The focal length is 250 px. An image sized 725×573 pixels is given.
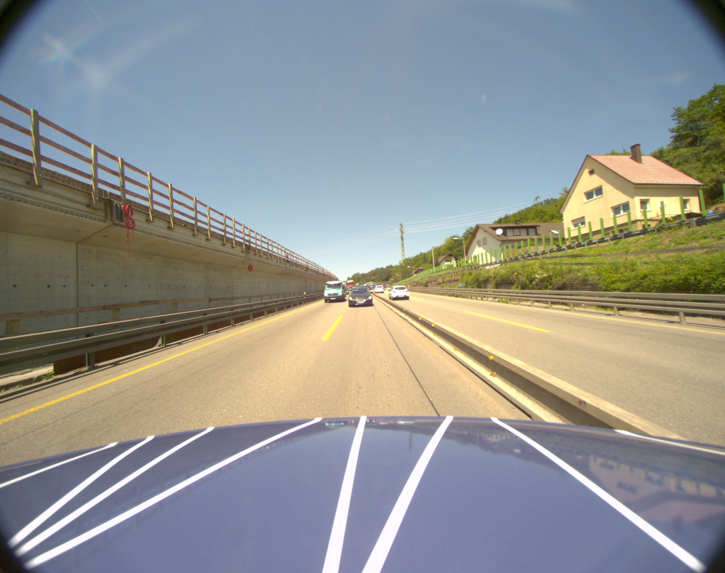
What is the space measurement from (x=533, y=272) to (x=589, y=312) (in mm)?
5269

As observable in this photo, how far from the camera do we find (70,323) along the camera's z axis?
8097 mm

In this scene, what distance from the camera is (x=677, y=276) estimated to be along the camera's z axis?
354 inches

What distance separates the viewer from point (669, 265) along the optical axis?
31.1ft

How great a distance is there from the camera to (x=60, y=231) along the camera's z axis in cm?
745

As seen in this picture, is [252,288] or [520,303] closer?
[520,303]

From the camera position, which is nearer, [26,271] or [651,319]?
[26,271]

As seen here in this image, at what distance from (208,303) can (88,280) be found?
4.55 m

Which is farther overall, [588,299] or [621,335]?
[588,299]

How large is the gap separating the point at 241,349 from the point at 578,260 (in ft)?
61.2

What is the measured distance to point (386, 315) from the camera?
545 inches

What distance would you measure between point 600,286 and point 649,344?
7681 mm

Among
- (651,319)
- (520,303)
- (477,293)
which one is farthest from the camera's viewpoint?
(477,293)

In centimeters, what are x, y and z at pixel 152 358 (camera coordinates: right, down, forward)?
(-553, 180, 666)

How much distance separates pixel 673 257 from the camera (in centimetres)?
1105

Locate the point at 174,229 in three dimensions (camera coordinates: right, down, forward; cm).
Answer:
(-853, -267, 1143)

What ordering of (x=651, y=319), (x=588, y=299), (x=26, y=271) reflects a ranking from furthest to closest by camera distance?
(x=588, y=299) > (x=651, y=319) > (x=26, y=271)

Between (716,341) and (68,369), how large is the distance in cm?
1505

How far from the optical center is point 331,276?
72.9 meters

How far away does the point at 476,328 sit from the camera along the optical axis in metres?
9.08

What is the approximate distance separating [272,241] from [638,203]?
35.6m

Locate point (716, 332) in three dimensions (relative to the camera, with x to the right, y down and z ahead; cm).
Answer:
(979, 119, 707)

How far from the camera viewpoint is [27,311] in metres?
7.09
